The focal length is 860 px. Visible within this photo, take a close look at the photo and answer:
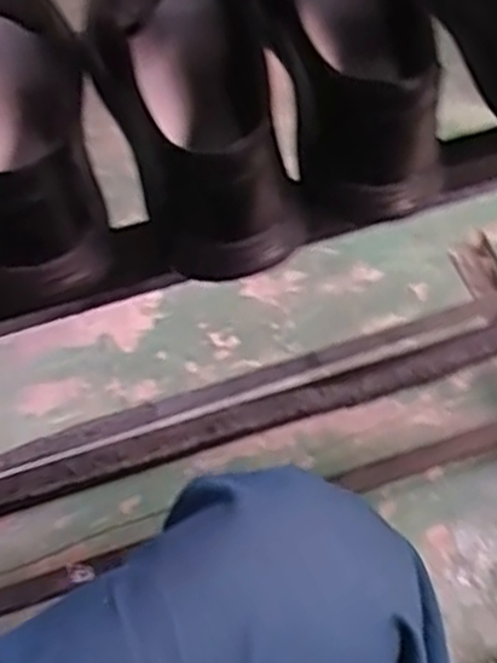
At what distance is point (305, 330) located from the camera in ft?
4.227

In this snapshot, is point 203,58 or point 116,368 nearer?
point 203,58

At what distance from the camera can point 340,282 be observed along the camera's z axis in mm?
1305

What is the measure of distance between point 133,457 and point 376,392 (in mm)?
227

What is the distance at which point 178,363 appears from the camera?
1242 millimetres

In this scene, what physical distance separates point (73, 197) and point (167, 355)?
803 mm

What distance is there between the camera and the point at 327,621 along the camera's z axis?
0.330m

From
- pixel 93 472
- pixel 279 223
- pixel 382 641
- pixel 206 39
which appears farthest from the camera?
pixel 93 472

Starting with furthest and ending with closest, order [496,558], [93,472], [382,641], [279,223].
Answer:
[496,558], [93,472], [279,223], [382,641]

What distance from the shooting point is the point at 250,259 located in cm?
47.5

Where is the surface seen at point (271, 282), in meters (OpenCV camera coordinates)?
(0.034, -0.073, 1.285)

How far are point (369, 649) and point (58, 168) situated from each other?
272 millimetres

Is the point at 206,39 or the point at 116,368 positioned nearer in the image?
the point at 206,39

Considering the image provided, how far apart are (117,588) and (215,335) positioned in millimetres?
919

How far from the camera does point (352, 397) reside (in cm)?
77.8

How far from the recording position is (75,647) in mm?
354

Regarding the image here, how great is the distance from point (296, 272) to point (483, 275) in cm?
27.8

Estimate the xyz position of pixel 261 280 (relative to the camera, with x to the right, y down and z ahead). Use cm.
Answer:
(2.0, -7.7, 128.0)

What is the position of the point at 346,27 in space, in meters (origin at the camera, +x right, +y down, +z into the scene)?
(0.067, -0.208, 0.589)

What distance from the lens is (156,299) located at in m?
1.285

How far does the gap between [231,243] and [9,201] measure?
11.9 centimetres

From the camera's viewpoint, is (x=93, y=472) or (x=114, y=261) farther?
(x=93, y=472)

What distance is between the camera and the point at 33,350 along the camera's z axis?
4.021 ft
